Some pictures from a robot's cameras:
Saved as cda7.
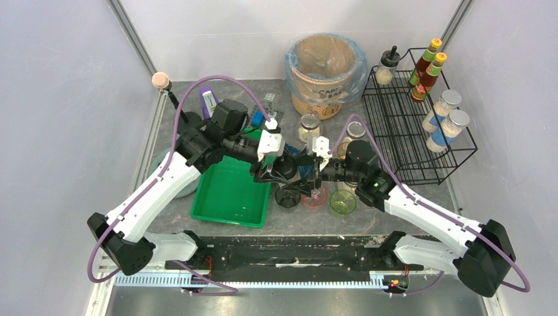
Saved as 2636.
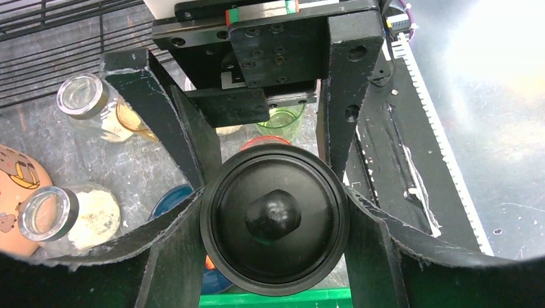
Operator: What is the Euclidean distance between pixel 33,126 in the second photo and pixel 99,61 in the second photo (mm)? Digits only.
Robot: 165
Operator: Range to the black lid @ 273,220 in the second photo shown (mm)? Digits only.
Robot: 108
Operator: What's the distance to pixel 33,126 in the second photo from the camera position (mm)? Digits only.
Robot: 539
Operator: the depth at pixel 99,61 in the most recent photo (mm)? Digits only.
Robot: 560
